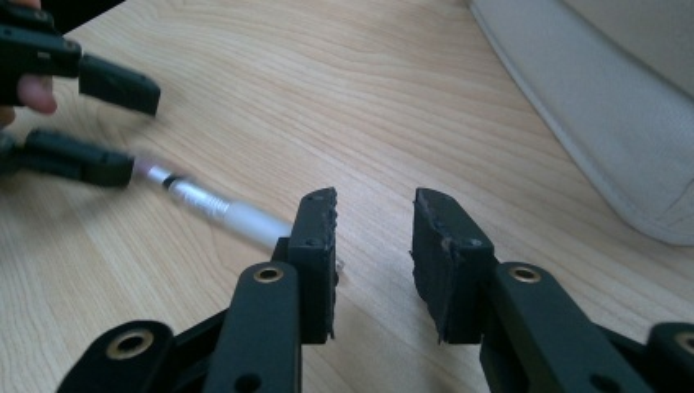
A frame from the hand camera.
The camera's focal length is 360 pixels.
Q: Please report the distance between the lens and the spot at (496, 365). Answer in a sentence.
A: The camera depth at the spot at (496, 365) is 2.7 inches.
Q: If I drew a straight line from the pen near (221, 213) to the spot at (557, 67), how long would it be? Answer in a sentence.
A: From the pen near (221, 213) to the spot at (557, 67) it is 5.7 inches.
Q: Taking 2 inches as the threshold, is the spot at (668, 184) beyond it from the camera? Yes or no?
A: yes
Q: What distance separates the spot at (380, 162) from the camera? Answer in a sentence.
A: The camera depth at the spot at (380, 162) is 6.1 inches.
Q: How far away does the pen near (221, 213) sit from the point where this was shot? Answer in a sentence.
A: The distance between the lens and the pen near (221, 213) is 6.2 inches.
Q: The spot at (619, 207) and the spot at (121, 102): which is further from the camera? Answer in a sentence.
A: As for the spot at (619, 207) and the spot at (121, 102), the farther away is the spot at (121, 102).
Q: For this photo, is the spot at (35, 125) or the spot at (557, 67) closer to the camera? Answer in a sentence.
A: In this photo, of the spot at (35, 125) and the spot at (557, 67), the one closer to the camera is the spot at (557, 67).
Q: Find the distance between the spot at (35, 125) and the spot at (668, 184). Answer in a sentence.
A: The actual distance between the spot at (35, 125) and the spot at (668, 184) is close to 13.5 inches.
